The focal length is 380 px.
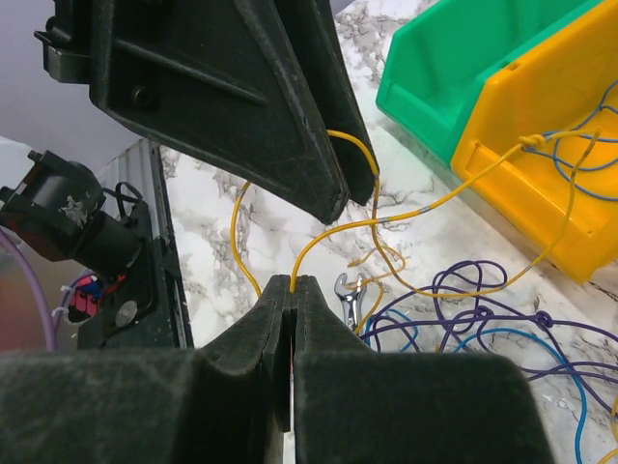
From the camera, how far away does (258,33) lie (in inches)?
3.84

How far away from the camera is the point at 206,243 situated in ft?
1.369

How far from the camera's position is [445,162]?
0.938 feet

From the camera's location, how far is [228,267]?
1.241 ft

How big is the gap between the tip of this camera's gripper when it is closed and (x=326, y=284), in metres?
0.165

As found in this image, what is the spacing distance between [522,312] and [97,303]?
44.2 cm

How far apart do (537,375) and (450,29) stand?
28.6 centimetres

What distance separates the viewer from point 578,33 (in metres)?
0.231

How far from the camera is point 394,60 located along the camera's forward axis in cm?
33.3

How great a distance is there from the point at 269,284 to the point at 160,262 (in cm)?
34.5

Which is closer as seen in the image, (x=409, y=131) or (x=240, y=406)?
(x=240, y=406)

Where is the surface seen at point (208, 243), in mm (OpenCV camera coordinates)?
(-113, 10, 416)

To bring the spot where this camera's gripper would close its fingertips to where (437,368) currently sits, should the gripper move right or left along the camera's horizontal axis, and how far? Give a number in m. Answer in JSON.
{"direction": "right", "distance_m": 0.017}

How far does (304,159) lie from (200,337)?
11.15 inches

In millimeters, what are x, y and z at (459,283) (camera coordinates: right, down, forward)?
(102, 34, 261)

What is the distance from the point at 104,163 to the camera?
2.210 ft

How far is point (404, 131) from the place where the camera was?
0.370 m

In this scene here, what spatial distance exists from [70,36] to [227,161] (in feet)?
0.205

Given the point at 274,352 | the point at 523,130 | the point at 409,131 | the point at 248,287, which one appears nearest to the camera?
the point at 274,352

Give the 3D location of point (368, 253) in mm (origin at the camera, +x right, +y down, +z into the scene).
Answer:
(46, 16, 309)

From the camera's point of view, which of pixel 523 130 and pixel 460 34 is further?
pixel 460 34

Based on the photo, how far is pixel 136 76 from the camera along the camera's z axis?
0.118 metres

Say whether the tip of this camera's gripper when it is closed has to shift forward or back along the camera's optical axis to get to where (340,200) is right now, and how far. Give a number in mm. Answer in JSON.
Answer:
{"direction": "back", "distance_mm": 43}

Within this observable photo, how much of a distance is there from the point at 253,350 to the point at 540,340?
0.205 m

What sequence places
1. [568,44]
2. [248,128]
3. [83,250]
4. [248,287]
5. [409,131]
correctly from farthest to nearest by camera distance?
[83,250], [248,287], [409,131], [568,44], [248,128]

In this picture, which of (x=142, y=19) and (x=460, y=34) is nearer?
(x=142, y=19)

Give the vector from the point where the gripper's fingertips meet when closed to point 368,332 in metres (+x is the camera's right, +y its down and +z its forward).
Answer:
(0.047, 0.050, 0.122)
